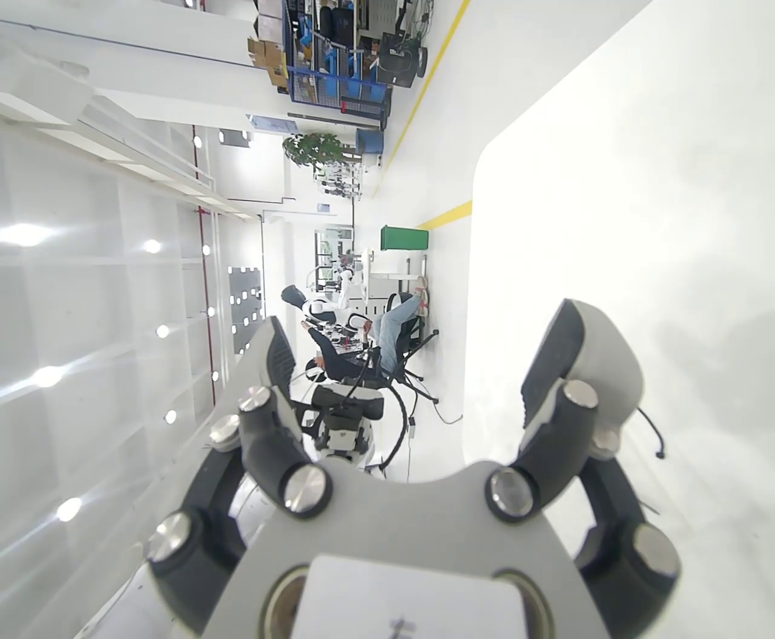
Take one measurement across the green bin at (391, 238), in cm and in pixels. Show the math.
Actual size ≈ 47.3 cm
Edge pixels: (381, 238), (428, 238)
Size in the image = 428 - 381 = 47 px
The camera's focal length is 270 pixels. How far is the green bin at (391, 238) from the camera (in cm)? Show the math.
Depth = focal length × actual size / size in the image = 270 × 47.3 / 47 = 271.7 cm
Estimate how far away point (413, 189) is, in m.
3.168
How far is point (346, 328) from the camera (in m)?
3.053
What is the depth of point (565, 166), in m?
0.297
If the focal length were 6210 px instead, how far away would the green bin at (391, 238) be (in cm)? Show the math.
Depth = focal length × actual size / size in the image = 6210 × 47.3 / 47 = 6249.6 cm
